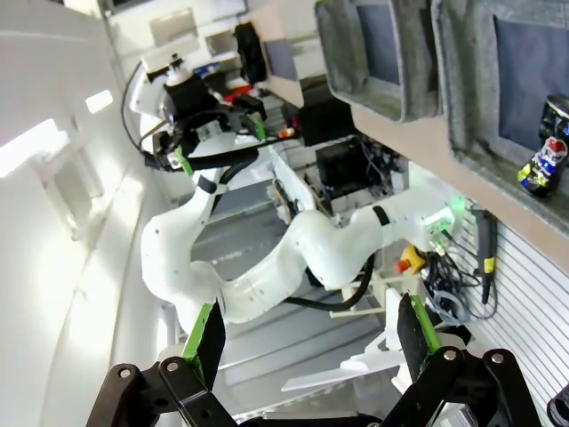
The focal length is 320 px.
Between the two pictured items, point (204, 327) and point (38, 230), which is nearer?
point (204, 327)

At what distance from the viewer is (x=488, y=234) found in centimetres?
61.4

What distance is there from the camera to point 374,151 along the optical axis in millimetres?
2620

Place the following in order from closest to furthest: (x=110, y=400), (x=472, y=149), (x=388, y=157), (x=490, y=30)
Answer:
(x=110, y=400), (x=490, y=30), (x=472, y=149), (x=388, y=157)

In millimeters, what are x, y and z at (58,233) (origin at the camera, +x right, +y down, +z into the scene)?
(-1656, 77, 2019)

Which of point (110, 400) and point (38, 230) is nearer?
point (110, 400)

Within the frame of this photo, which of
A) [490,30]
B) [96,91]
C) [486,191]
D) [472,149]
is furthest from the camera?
[96,91]

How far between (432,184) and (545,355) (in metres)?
0.52

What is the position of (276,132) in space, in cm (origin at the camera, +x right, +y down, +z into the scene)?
(-4.0, -56.1, 198.5)

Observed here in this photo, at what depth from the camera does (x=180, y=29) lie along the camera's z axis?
4695 mm

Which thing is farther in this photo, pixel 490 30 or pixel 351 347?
pixel 351 347

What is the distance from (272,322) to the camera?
4.03 m

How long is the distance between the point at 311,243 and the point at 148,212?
416.4cm

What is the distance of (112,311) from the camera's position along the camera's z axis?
2404 millimetres

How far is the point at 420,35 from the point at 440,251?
570mm

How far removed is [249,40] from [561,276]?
219.6 cm

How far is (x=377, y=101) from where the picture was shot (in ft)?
1.92

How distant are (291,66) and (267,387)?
3236 mm

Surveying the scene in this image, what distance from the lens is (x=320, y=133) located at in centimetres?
179.5

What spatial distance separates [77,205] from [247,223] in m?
2.94

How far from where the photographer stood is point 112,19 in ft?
14.32

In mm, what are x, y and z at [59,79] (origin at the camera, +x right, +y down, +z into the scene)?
(-2302, -1479, 2574)

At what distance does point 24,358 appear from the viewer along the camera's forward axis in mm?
1235
